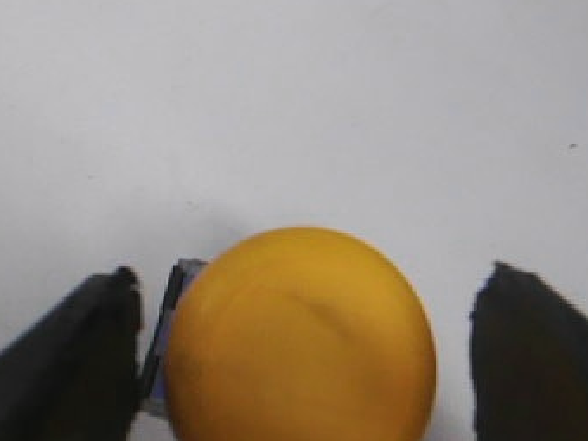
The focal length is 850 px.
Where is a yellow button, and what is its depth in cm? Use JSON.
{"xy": [300, 362], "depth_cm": 11.5}
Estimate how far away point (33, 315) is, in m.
0.177
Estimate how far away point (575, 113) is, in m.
0.216
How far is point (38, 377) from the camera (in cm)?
9.0
